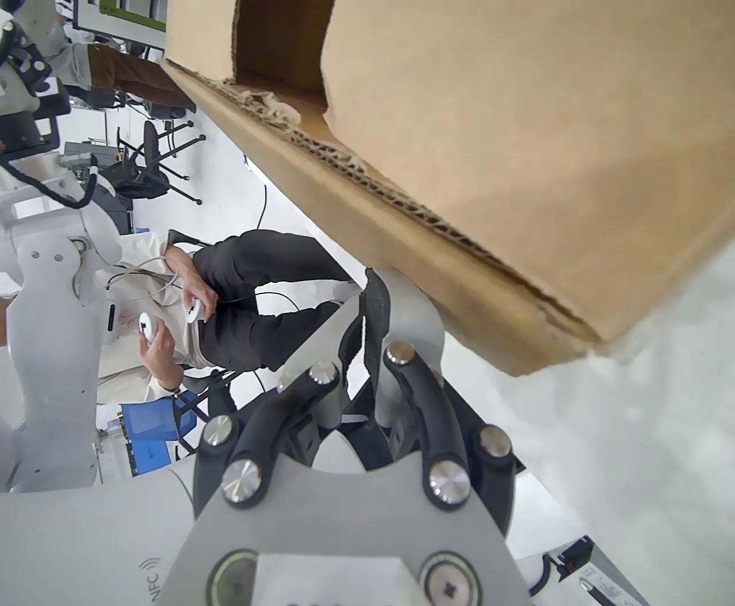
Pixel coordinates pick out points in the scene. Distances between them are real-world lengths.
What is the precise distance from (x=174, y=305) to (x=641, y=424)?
1043 millimetres

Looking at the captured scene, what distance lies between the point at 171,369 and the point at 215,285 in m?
0.283

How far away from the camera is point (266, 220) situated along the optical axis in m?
1.788

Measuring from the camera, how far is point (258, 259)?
0.775 metres

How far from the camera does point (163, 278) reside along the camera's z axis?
86.5 centimetres

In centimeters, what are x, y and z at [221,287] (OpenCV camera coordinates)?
(-40.2, -1.2, 82.2)

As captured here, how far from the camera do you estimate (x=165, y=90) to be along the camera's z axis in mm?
2091

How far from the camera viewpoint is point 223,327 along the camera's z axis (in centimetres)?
84.1

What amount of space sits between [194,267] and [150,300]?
0.565 feet

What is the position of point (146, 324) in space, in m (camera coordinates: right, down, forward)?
(-0.604, 0.095, 0.778)

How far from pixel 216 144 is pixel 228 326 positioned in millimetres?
1989

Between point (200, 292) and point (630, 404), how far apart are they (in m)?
0.903

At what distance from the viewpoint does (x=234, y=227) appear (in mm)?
2109

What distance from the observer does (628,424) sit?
0.527 ft

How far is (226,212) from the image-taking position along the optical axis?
2175 mm

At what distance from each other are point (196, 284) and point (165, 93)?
7.564ft

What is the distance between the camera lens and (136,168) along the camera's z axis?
2254 mm

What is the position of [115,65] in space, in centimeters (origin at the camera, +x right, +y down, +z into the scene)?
(-173.1, -164.2, 181.2)
